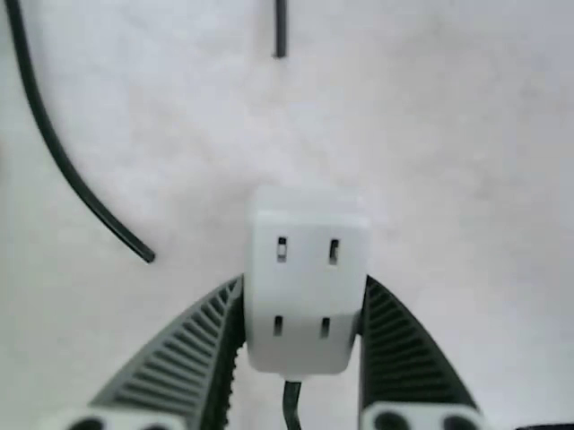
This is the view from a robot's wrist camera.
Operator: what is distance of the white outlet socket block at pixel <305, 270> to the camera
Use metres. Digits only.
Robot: 0.105
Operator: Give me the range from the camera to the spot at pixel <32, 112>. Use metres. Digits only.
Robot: 0.127
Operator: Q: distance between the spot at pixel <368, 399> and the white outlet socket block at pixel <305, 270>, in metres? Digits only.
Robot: 0.034
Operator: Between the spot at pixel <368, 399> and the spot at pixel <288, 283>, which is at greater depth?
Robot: spot at pixel <288, 283>
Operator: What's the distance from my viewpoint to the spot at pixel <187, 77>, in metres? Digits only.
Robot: 0.124
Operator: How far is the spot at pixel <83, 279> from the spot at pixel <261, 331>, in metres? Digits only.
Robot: 0.087
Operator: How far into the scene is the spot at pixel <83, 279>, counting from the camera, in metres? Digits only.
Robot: 0.159
